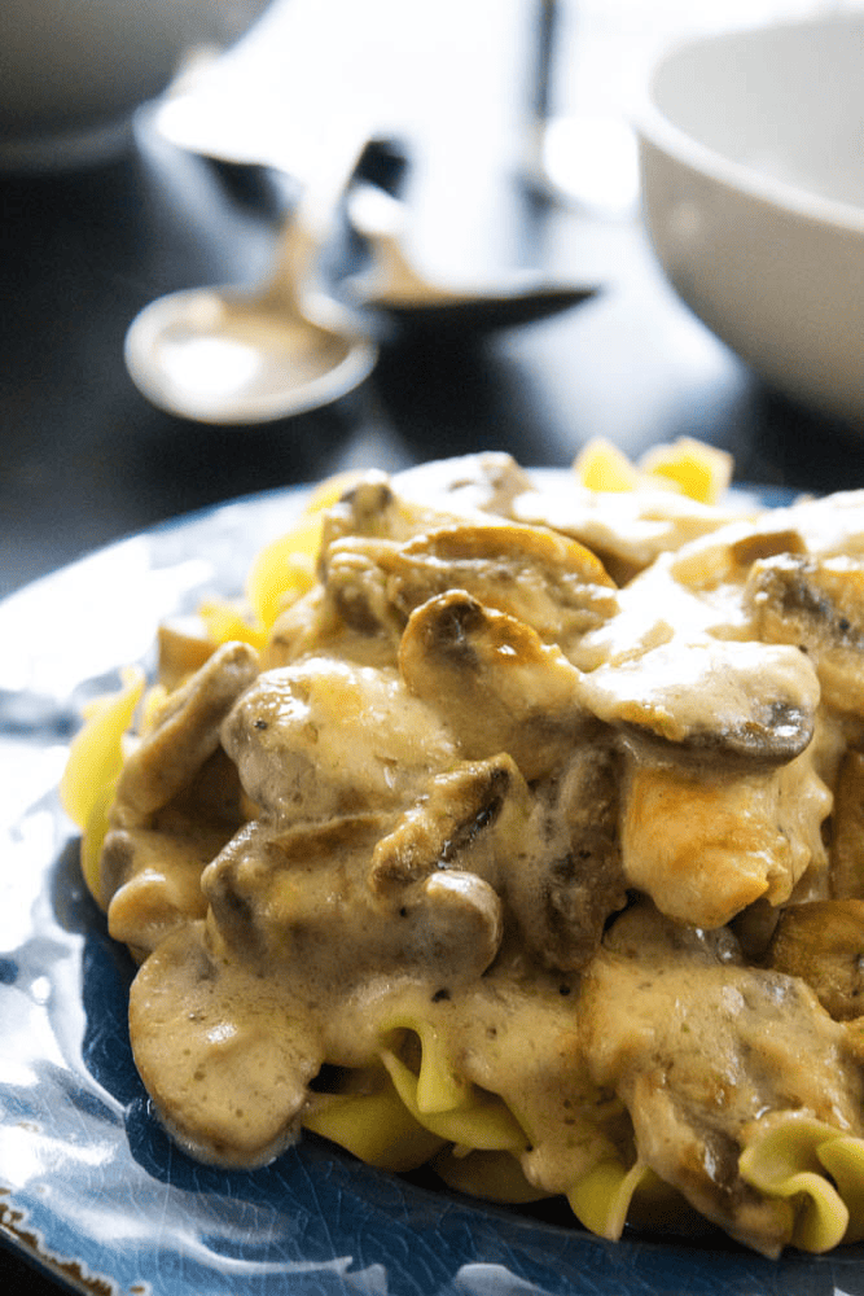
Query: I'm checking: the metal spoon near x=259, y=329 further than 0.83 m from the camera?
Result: No.
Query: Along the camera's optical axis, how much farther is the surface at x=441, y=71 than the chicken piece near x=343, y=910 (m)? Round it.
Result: 0.38 m.
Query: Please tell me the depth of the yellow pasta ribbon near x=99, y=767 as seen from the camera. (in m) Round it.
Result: 0.35 m.
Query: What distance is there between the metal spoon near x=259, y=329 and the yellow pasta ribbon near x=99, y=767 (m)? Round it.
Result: 0.18 m.
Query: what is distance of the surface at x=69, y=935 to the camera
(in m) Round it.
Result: 0.33 m.
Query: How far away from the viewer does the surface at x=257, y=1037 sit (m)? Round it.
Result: 0.30 m.
